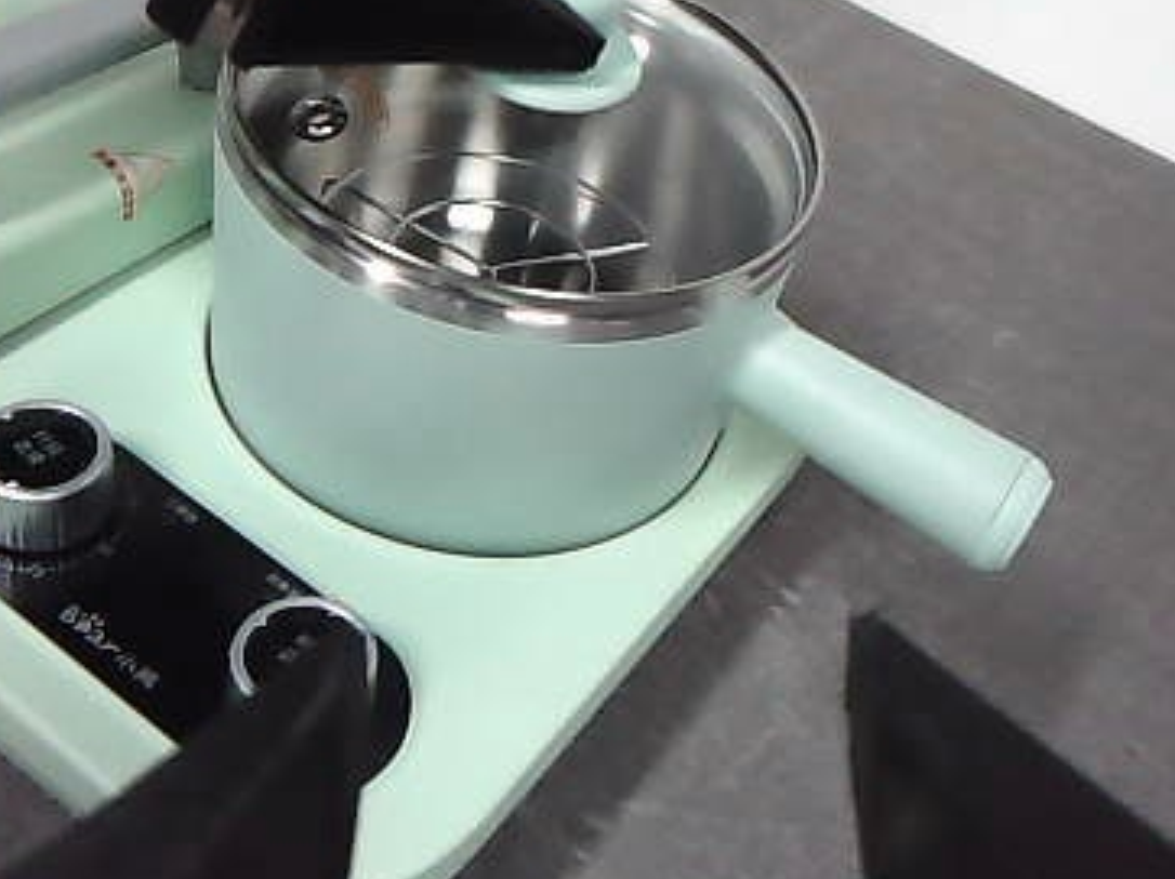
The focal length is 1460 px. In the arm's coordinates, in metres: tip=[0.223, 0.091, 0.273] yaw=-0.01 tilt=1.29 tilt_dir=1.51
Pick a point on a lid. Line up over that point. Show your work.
Lid: at (660, 131)
Spot straight below the gripper: below the picture
Offset right in the picture ≈ 0.036 m
Offset up in the picture ≈ 0.292 m
Picture right, in the arm's axes = (cos(yaw), sin(yaw)) = (cos(-0.01), sin(-0.01)) = (1.000, -0.010)
Picture up, in the arm's axes = (-sin(yaw), cos(yaw)) = (0.010, 1.000)
Move = offset right × picture right + offset up × picture up = 0.036 × (1.000, -0.010) + 0.292 × (0.010, 1.000) = (0.039, 0.292) m
Goal = tip + move = (0.223, 0.091) + (0.039, 0.292) = (0.262, 0.383) m
Distance to move = √(0.039² + 0.292²) = 0.295 m
Lined up before the move (within 0.02 m)? 0.295 ≥ 0.02, so no
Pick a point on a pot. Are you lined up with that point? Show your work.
Pot: at (494, 306)
Spot straight below the gripper: below the picture
Offset right in the picture ≈ -0.007 m
Offset up in the picture ≈ 0.180 m
Picture right, in the arm's axes = (cos(yaw), sin(yaw)) = (cos(-0.01), sin(-0.01)) = (1.000, -0.010)
Picture up, in the arm's axes = (-sin(yaw), cos(yaw)) = (0.010, 1.000)
Move = offset right × picture right + offset up × picture up = -0.007 × (1.000, -0.010) + 0.180 × (0.010, 1.000) = (-0.005, 0.180) m
Goal = tip + move = (0.223, 0.091) + (-0.005, 0.180) = (0.218, 0.271) m
Distance to move = √((-0.005)² + 0.180²) = 0.180 m
Lined up (within 0.02 m)? 0.180 ≥ 0.02, so no
